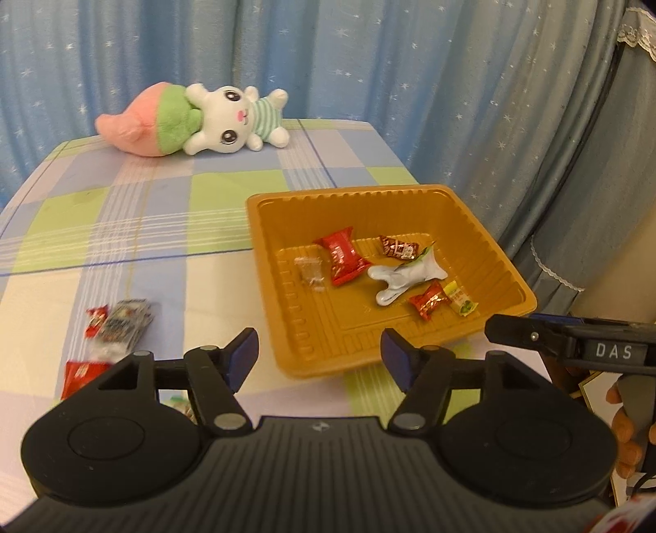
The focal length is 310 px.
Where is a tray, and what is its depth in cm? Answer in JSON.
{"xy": [326, 332], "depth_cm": 29.8}
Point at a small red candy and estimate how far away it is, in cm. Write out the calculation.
Position in the image: (349, 263)
Edges: (334, 233), (354, 278)
Size in pixels = sqrt((354 - 334)^2 + (278 - 233)^2) = 49 px
Real size ≈ 5.5 cm
Distance = focal length * real size / size in pixels = 310 * 5.5 / 49 = 34.8 cm
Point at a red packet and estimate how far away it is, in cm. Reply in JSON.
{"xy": [80, 372], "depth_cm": 19.8}
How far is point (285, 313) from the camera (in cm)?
27.9
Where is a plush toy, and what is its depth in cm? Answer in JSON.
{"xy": [160, 119], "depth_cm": 41.2}
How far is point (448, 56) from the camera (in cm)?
67.8
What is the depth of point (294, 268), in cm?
35.0
